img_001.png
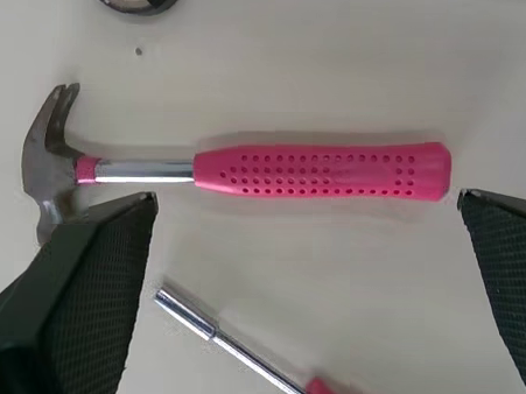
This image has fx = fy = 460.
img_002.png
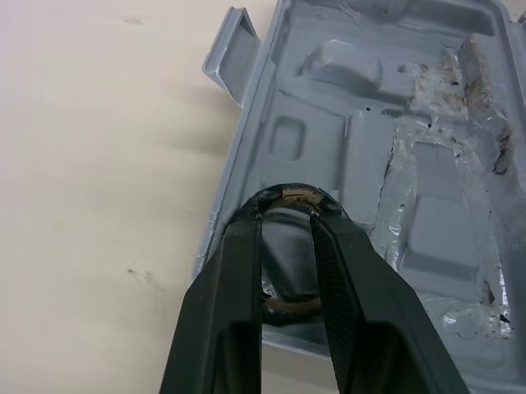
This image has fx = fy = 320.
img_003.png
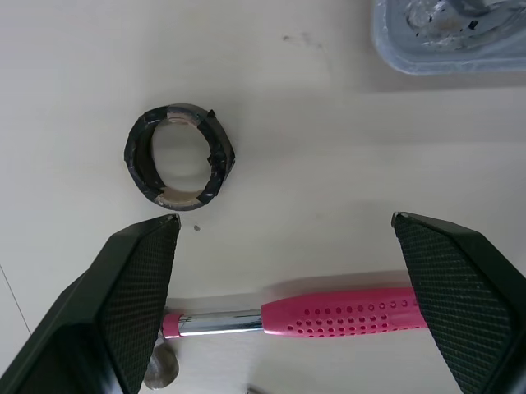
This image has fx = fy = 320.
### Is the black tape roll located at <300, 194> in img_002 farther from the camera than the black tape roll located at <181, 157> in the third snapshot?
no

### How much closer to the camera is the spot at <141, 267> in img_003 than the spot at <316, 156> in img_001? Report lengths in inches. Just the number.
4.7

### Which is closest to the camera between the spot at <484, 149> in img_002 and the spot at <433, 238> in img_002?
spot at <433, 238> in img_002

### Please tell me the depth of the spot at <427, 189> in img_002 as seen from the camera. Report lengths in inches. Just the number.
5.1

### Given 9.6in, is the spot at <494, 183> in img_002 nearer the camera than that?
yes

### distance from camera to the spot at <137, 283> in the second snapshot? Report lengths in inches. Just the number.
4.6

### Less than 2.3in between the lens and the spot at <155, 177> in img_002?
no

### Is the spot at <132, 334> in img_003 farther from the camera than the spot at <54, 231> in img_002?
no

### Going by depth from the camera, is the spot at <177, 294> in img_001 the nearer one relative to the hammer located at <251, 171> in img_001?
no

